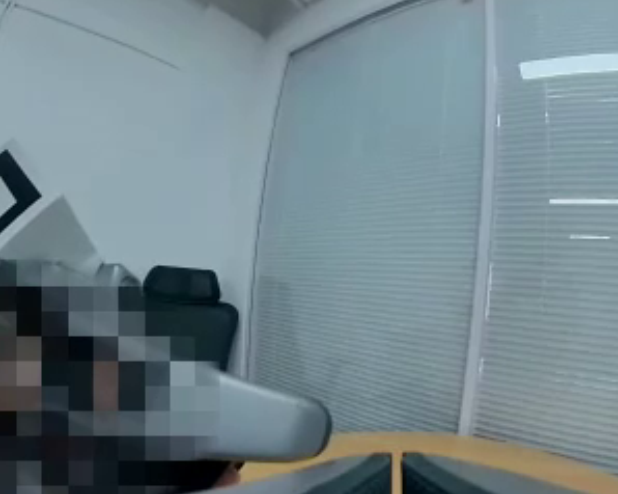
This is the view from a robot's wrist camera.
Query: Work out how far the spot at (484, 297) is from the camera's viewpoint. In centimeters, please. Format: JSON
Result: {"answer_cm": 76.2}
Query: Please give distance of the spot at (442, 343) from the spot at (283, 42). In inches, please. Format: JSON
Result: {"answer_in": 71.2}
